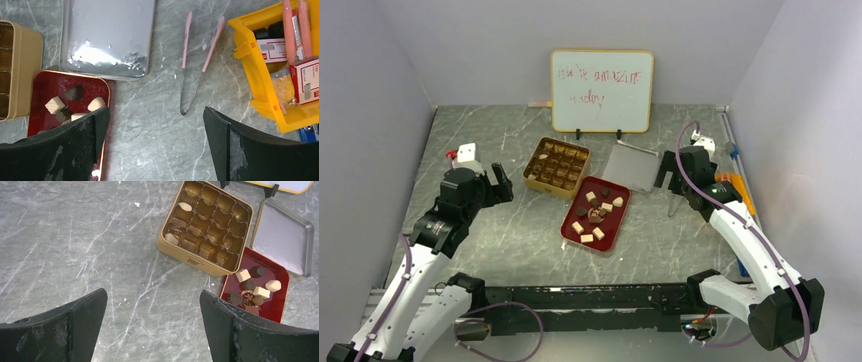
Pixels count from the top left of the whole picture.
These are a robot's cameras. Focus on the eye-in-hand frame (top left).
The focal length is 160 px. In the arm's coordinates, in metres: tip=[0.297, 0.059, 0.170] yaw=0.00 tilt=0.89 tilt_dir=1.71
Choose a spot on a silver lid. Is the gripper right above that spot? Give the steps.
Silver lid: at (109, 38)
Going straight down, the gripper lands at: (174, 100)
Offset right in the picture ≈ -0.128 m
Offset up in the picture ≈ 0.122 m
Picture right, in the arm's axes = (cos(yaw), sin(yaw)) = (cos(0.00), sin(0.00)) = (1.000, 0.000)
Picture up, in the arm's axes = (-sin(yaw), cos(yaw)) = (0.000, 1.000)
Move = offset right × picture right + offset up × picture up = -0.128 × (1.000, 0.000) + 0.122 × (0.000, 1.000) = (-0.128, 0.122) m
Target = tip + move = (0.297, 0.059) + (-0.128, 0.122) = (0.169, 0.181) m
Length of the move = √((-0.128)² + 0.122²) = 0.177 m
Lined up (within 0.02 m)? 0.177 ≥ 0.02, so no
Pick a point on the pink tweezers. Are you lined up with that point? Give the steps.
Pink tweezers: at (184, 56)
Going straight down, the gripper lands at: (174, 100)
Offset right in the picture ≈ 0.021 m
Offset up in the picture ≈ 0.078 m
Picture right, in the arm's axes = (cos(yaw), sin(yaw)) = (cos(0.00), sin(0.00)) = (1.000, 0.000)
Picture up, in the arm's axes = (-sin(yaw), cos(yaw)) = (0.000, 1.000)
Move = offset right × picture right + offset up × picture up = 0.021 × (1.000, 0.000) + 0.078 × (0.000, 1.000) = (0.021, 0.078) m
Target = tip + move = (0.297, 0.059) + (0.021, 0.078) = (0.318, 0.137) m
Length of the move = √(0.021² + 0.078²) = 0.081 m
Lined up (within 0.02 m)? 0.081 ≥ 0.02, so no
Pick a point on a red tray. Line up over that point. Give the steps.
Red tray: at (42, 85)
Going straight down, the gripper lands at: (174, 100)
Offset right in the picture ≈ -0.274 m
Offset up in the picture ≈ 0.029 m
Picture right, in the arm's axes = (cos(yaw), sin(yaw)) = (cos(0.00), sin(0.00)) = (1.000, 0.000)
Picture up, in the arm's axes = (-sin(yaw), cos(yaw)) = (0.000, 1.000)
Move = offset right × picture right + offset up × picture up = -0.274 × (1.000, 0.000) + 0.029 × (0.000, 1.000) = (-0.274, 0.029) m
Target = tip + move = (0.297, 0.059) + (-0.274, 0.029) = (0.023, 0.088) m
Length of the move = √((-0.274)² + 0.029²) = 0.276 m
Lined up before moving (within 0.02 m)? 0.276 ≥ 0.02, so no
